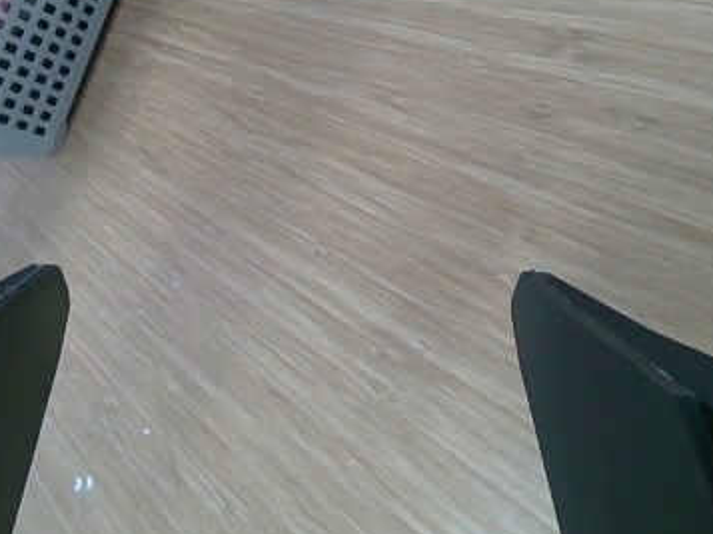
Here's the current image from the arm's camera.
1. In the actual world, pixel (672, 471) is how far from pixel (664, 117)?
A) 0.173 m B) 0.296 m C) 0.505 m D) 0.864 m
A
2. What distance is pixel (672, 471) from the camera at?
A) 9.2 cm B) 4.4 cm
A
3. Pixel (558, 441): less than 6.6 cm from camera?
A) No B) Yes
A
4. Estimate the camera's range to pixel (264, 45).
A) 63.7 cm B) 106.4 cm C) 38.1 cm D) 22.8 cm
C
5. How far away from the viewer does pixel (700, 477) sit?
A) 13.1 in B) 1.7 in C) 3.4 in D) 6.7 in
C
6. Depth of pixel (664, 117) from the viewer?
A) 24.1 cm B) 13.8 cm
A
